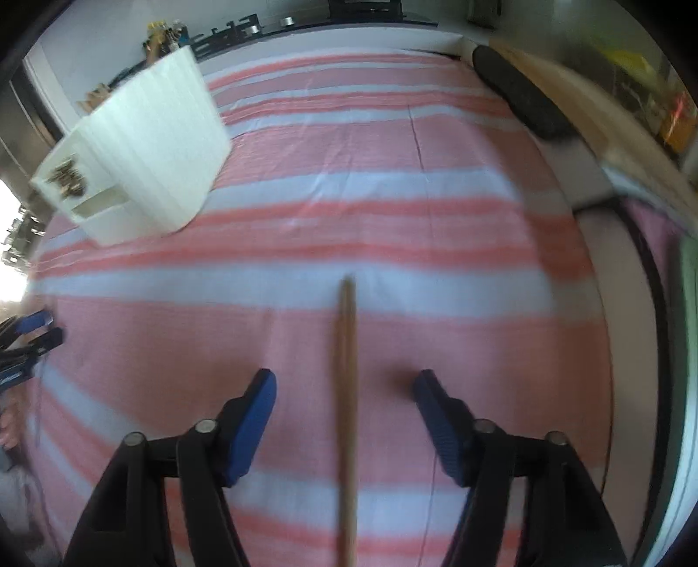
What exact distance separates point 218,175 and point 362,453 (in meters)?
0.23

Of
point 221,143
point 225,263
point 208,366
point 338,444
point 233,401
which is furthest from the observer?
point 221,143

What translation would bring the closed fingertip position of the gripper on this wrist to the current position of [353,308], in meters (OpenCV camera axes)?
(0.003, -0.033, 0.007)

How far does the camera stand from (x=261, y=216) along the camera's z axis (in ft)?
0.56

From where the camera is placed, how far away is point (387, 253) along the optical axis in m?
0.15

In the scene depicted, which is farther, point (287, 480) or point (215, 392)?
point (215, 392)

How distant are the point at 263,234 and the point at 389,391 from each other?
120mm

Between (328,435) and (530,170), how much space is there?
0.763ft

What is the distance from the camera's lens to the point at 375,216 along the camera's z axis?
15.6 cm

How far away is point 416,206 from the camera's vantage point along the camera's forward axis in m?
0.15

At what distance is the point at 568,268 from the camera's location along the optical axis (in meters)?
0.12

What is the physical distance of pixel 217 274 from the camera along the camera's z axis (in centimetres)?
15.7

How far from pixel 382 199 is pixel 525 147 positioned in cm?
15.4

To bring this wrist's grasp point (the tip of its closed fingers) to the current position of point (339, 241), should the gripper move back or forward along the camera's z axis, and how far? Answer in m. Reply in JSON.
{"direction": "forward", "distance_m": 0.024}

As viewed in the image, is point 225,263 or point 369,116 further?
point 369,116

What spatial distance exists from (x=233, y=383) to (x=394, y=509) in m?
0.10

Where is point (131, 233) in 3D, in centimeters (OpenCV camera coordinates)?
(-18.4, -5.9, 17.2)

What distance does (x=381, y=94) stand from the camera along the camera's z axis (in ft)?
0.76

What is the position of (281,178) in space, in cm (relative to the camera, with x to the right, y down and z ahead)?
(-4.8, -9.3, 18.3)

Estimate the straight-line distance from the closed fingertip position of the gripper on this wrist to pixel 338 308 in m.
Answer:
0.03

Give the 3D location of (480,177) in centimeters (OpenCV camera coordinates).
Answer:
(9.3, -8.5, 15.3)

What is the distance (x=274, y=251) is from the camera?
15.7 cm

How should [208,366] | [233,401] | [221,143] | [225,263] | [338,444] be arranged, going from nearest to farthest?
[233,401]
[338,444]
[208,366]
[225,263]
[221,143]

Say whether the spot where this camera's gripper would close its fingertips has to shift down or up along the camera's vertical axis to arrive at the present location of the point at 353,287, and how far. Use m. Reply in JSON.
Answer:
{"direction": "up", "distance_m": 0.044}

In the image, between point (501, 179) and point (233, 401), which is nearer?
point (233, 401)

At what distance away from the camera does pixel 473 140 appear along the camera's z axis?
17.3 cm

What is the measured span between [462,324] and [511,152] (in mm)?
163
